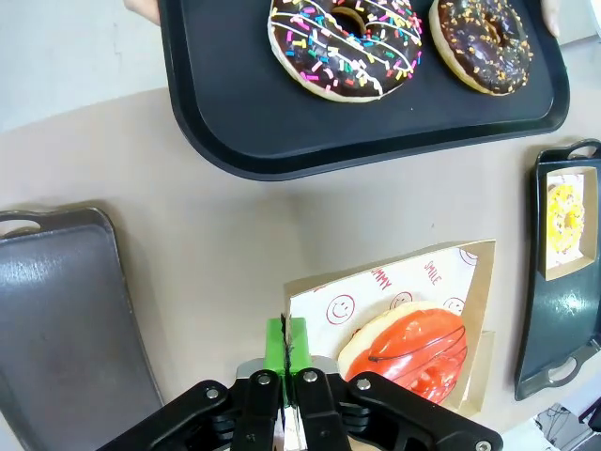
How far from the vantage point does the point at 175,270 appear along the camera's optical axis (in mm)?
333

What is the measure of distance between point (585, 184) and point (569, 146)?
0.06m

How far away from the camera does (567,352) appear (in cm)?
45.8

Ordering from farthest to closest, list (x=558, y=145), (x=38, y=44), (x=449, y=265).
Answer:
(x=558, y=145) → (x=38, y=44) → (x=449, y=265)

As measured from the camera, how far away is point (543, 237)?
0.36 metres

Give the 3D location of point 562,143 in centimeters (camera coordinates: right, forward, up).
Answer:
(39.2, 37.6, 13.0)

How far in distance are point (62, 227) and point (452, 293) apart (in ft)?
1.18

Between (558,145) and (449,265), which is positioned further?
(558,145)

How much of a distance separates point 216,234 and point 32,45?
320mm

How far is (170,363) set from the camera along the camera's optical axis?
0.35 meters

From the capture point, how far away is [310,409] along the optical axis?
0.272 feet

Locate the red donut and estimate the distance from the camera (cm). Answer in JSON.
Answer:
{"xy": [413, 350], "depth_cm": 16.2}

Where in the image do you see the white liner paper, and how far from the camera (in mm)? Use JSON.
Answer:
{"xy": [394, 287], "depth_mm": 165}

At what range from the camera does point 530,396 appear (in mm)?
458

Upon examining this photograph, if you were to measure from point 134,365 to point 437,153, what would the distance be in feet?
1.37

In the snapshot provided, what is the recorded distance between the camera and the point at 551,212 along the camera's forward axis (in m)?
0.35

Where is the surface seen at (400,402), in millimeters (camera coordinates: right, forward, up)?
(30, 84, -48)

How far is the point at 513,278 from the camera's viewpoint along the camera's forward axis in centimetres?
39.9

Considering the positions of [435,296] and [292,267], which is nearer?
[435,296]
